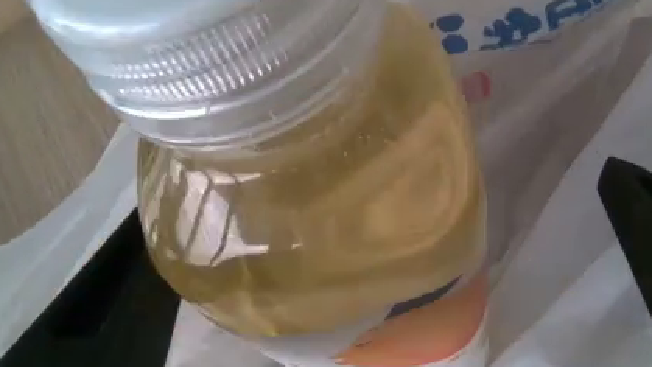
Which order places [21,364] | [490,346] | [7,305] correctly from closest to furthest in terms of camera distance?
[21,364] → [490,346] → [7,305]

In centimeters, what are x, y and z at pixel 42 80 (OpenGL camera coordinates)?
(-18.8, 6.9, -35.4)

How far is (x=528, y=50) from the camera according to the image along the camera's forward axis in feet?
0.64

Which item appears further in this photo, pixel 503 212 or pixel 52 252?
pixel 52 252

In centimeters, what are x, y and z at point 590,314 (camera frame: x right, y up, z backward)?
(8.7, -4.3, -15.9)

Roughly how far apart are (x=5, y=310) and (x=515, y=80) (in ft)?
0.85

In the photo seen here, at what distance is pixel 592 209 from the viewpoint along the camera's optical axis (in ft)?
0.58

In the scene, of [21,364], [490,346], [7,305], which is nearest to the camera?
[21,364]

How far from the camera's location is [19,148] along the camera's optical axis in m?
0.32

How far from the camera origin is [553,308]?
0.17 meters

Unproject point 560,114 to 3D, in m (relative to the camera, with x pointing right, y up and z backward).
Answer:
(0.093, 0.027, -0.196)

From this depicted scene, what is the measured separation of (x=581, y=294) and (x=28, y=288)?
0.25m

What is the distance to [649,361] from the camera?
13.6 cm

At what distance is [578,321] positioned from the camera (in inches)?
6.28

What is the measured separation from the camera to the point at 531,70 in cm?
19.7

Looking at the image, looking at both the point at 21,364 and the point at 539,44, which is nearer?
the point at 21,364

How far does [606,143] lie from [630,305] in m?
0.06

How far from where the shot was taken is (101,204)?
263 mm

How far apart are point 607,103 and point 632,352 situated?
0.317ft

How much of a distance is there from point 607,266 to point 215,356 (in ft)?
0.46

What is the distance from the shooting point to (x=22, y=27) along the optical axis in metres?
0.40

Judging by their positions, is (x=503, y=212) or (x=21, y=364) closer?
(x=21, y=364)

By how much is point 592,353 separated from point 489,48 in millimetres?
116
